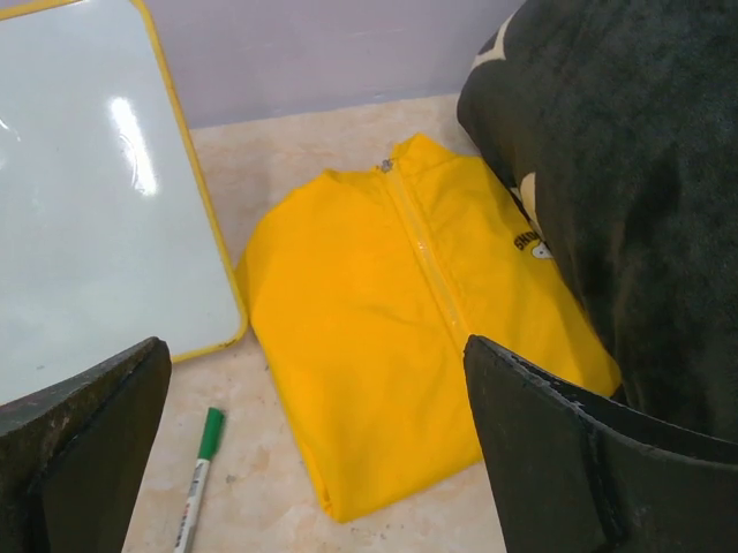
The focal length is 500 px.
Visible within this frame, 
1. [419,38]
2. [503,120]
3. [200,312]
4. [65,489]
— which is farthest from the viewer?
[419,38]

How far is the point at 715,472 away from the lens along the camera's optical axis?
0.057 m

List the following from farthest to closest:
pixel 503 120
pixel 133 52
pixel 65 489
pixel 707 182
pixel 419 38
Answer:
pixel 419 38, pixel 503 120, pixel 133 52, pixel 707 182, pixel 65 489

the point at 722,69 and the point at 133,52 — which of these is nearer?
the point at 722,69

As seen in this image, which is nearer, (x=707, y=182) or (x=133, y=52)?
(x=707, y=182)

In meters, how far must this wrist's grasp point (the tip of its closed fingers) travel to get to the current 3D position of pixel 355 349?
0.238

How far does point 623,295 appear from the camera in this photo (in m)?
0.330

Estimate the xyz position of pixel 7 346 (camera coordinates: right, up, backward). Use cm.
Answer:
(-28.9, -5.6, -37.3)

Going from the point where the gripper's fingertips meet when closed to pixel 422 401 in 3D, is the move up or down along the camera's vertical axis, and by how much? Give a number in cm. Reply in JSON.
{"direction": "down", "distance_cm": 6.8}

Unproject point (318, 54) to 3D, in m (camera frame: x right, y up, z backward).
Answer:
(-0.058, 0.255, -0.569)

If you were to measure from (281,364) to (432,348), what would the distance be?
0.386ft

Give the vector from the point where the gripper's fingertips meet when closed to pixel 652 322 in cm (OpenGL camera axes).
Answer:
(18.3, -0.6, -16.0)

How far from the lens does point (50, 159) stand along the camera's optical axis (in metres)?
0.342

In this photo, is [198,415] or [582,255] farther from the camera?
[198,415]

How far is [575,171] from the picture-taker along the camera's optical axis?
36.1cm

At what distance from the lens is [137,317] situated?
1.276 ft

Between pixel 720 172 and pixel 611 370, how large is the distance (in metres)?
0.164

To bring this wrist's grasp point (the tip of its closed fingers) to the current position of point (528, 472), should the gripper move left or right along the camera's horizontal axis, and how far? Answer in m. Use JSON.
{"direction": "right", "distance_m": 0.048}

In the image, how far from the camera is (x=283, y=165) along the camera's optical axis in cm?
57.1

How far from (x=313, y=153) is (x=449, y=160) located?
7.40 inches

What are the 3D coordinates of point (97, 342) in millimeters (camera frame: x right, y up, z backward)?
(-221, -54, -388)

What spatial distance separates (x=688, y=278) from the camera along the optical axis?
0.281 metres

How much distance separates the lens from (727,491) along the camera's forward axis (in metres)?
0.055

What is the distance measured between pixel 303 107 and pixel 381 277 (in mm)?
317

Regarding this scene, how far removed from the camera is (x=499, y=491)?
122 mm

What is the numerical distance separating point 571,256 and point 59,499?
0.368 m

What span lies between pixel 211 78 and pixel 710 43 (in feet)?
1.586
